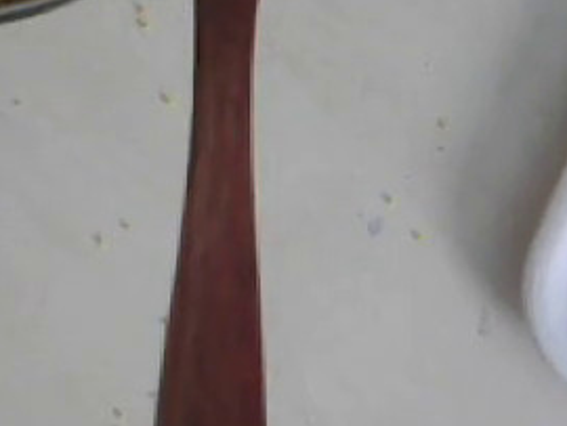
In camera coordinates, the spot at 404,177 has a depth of 25.7 cm.
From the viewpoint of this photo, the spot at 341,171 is 25.3 cm away.
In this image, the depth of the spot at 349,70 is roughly 25.0 cm.
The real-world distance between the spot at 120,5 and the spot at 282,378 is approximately 9.8 cm.
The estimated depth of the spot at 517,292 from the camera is 26.9 cm.
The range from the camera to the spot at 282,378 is 25.6 cm.
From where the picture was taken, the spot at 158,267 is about 24.5 cm away.
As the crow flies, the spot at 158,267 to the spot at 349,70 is 6.5 cm.
